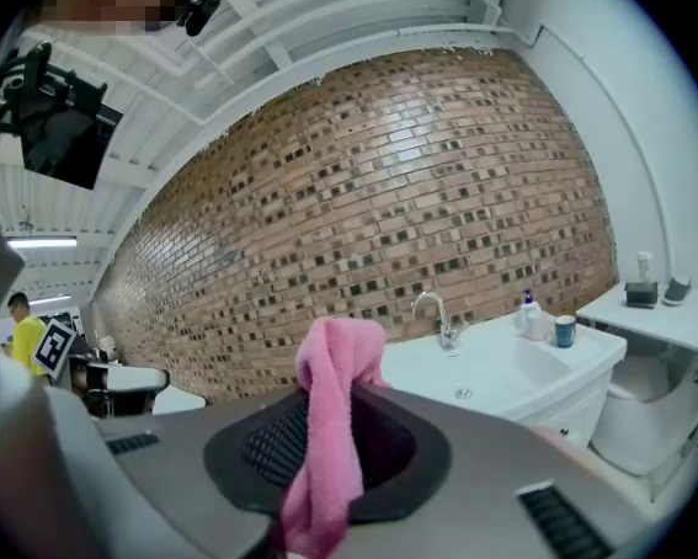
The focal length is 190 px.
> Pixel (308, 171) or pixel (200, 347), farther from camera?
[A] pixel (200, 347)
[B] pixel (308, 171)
[A] pixel (200, 347)
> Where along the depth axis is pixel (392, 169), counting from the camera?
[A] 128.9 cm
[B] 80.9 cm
[B] 80.9 cm
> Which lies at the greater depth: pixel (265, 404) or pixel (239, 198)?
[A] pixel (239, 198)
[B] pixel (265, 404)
[A] pixel (239, 198)
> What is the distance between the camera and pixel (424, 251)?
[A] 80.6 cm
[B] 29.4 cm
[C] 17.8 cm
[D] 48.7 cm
[A] 80.6 cm
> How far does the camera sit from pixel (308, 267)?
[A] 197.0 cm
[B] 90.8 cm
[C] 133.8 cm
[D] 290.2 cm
[B] 90.8 cm
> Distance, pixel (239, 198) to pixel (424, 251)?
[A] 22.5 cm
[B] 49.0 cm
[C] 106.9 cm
[C] 106.9 cm
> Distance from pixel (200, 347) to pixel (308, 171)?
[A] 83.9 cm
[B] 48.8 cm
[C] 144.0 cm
[C] 144.0 cm
